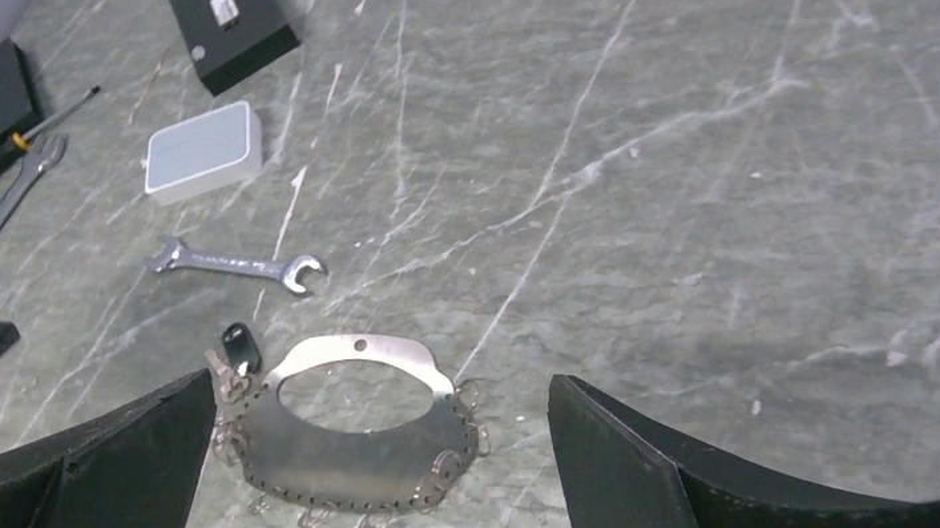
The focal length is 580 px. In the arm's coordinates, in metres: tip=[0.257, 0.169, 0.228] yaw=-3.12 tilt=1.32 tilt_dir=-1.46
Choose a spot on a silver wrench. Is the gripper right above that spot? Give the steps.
Silver wrench: pixel (180, 257)
Where the gripper would land: (515, 497)
Error right in the image ≈ -0.264 m
Error up in the image ≈ 0.203 m
Image right, in the arm's axes = (cos(yaw), sin(yaw)) = (cos(-3.12), sin(-3.12)) = (-1.000, -0.022)
Image up, in the arm's axes = (-sin(yaw), cos(yaw)) = (0.022, -1.000)
Move = error right * image right + error up * image up = -0.264 * (-1.000, -0.022) + 0.203 * (0.022, -1.000) = (0.268, -0.197) m
Target = tip + move = (0.257, 0.169) + (0.268, -0.197) = (0.525, -0.028) m
Length of the move = sqrt(0.268^2 + (-0.197)^2) = 0.333 m
Lined up (within 0.02 m)? 0.333 >= 0.02, so no
